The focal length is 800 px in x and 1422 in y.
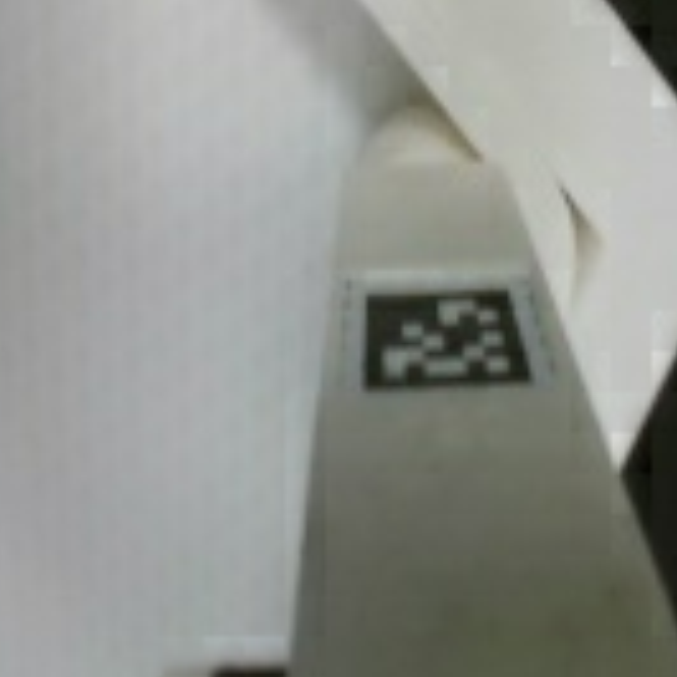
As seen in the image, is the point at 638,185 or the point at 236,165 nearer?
the point at 638,185

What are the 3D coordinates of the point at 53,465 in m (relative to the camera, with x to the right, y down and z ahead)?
(-0.069, 0.017, 0.204)

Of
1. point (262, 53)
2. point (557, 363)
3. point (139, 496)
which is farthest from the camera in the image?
point (139, 496)

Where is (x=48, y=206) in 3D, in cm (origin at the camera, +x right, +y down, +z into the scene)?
(-6.6, -1.7, 19.2)

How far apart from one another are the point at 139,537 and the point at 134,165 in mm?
53

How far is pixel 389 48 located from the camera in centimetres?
18.1

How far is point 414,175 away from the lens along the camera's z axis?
0.515ft

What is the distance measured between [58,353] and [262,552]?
0.06 meters

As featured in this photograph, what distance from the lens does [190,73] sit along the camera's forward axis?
7.26 inches

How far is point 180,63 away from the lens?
0.18 meters

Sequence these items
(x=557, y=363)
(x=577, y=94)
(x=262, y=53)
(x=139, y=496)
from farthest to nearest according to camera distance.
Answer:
1. (x=139, y=496)
2. (x=262, y=53)
3. (x=577, y=94)
4. (x=557, y=363)

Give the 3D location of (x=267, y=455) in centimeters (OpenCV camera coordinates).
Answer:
(-1.7, 1.6, 20.0)

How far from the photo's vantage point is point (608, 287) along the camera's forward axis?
0.16 m

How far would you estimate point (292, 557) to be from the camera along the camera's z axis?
8.05 inches

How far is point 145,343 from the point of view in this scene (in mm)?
197

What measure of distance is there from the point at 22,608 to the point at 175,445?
47 millimetres

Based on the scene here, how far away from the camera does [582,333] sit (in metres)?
0.16

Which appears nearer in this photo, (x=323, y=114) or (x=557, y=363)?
(x=557, y=363)

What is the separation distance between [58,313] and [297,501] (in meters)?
0.06

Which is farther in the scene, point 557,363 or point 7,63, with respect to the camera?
point 7,63

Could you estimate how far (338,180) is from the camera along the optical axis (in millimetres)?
187

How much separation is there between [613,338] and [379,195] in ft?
0.19

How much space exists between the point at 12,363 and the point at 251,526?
0.197ft
